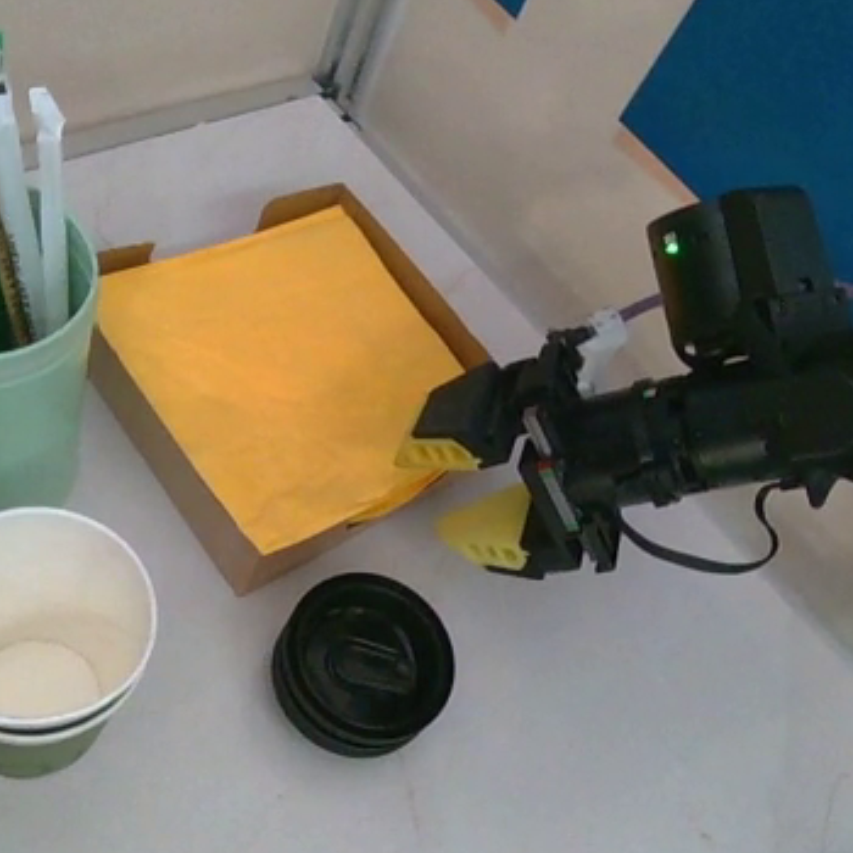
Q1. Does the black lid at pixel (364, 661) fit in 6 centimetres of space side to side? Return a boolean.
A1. false

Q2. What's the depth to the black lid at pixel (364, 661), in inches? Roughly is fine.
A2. 20

